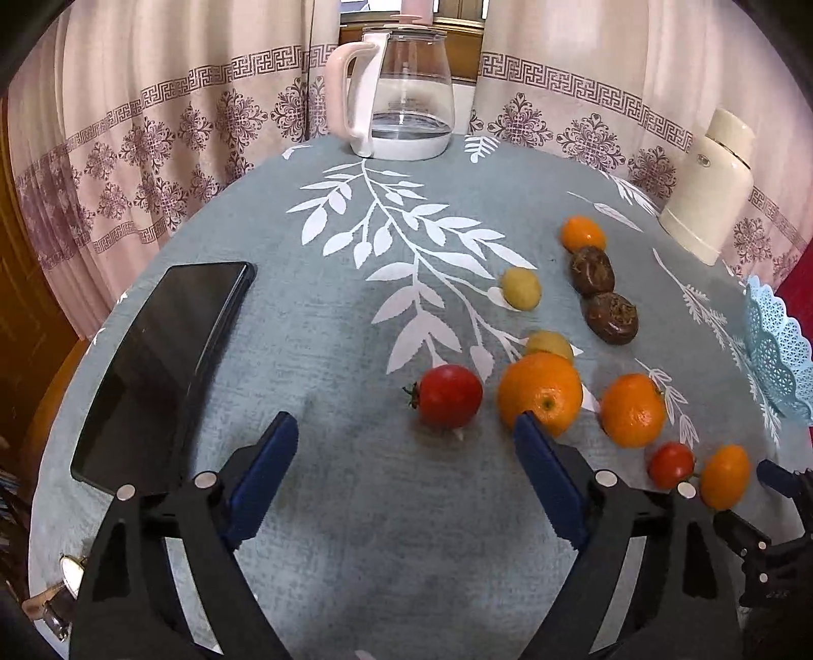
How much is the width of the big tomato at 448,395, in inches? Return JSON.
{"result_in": 1.2}
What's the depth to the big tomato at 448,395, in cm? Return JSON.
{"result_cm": 12.4}
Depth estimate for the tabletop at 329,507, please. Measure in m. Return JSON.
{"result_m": 0.107}
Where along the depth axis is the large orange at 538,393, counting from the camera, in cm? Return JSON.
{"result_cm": 11.9}
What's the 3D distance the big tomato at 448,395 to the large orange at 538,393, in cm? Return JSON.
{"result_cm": 3.8}
